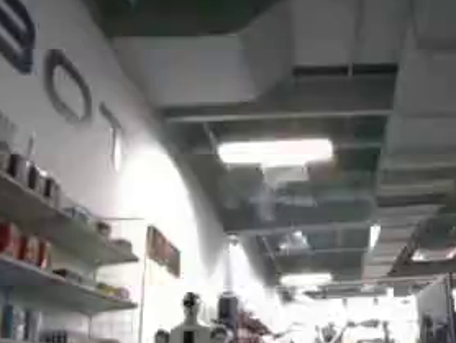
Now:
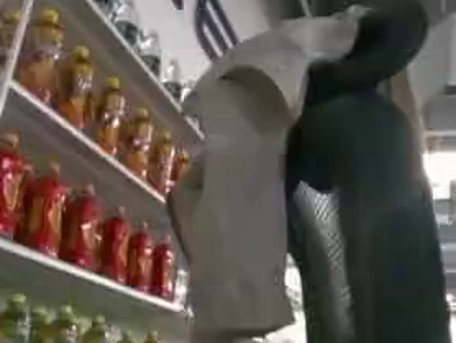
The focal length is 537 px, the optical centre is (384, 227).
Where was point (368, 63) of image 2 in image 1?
moved
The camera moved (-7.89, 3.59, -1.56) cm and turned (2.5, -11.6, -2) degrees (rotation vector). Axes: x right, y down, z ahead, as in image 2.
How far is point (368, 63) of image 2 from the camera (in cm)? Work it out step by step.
In image 1: it moved, so can't triangulate
Depth by eye ~ 43.5 cm
